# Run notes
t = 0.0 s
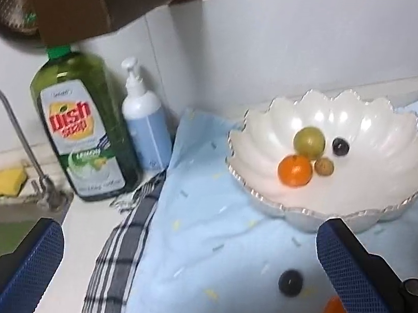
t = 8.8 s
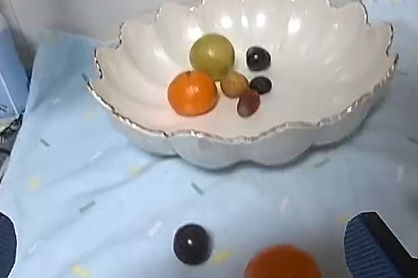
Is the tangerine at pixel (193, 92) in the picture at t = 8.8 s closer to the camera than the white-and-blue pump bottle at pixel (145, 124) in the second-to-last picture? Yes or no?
Yes
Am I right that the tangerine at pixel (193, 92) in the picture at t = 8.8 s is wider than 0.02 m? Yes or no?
Yes
